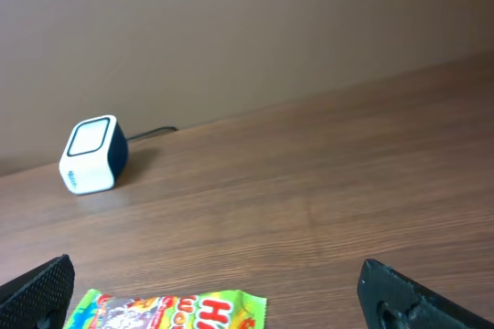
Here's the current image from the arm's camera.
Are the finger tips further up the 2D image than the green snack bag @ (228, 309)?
yes

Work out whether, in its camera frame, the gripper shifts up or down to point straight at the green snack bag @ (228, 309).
down

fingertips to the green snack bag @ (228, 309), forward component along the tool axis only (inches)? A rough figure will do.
4 in

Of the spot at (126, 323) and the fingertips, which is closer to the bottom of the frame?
the spot at (126, 323)

